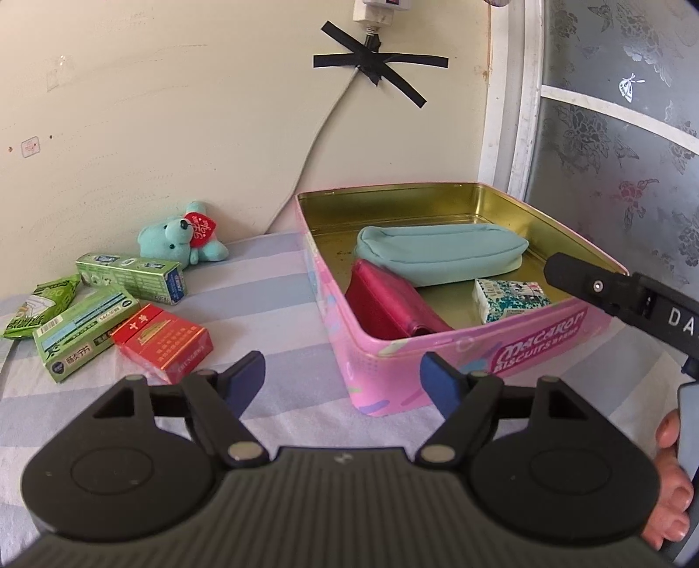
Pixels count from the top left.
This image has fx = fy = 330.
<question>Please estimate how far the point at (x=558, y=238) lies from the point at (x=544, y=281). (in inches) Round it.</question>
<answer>It comes to 2 inches.</answer>
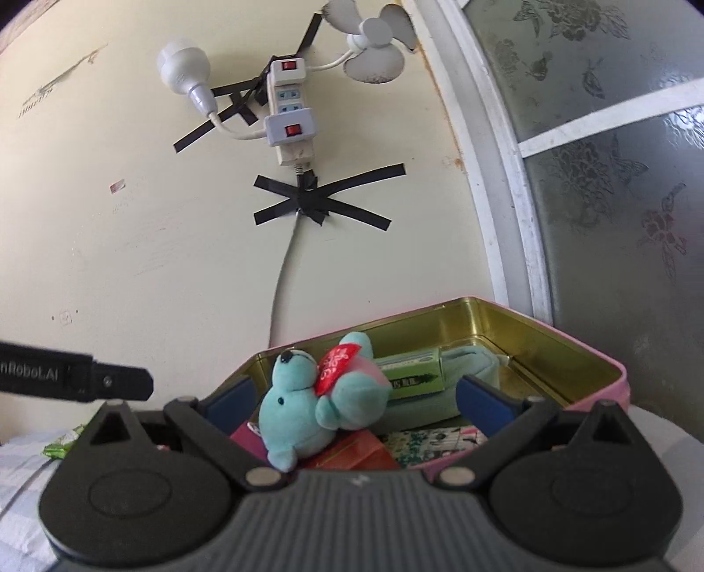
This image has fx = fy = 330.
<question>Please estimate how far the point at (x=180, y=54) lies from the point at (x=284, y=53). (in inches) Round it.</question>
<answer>It comes to 7 inches.</answer>
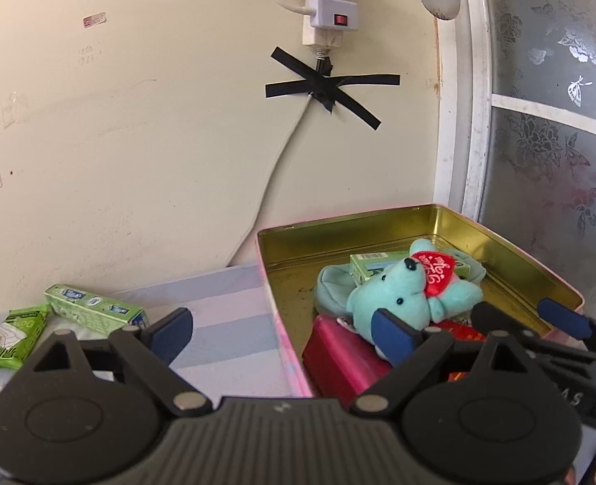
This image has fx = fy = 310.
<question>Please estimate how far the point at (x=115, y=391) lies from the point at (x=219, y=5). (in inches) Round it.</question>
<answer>It comes to 17 inches.</answer>
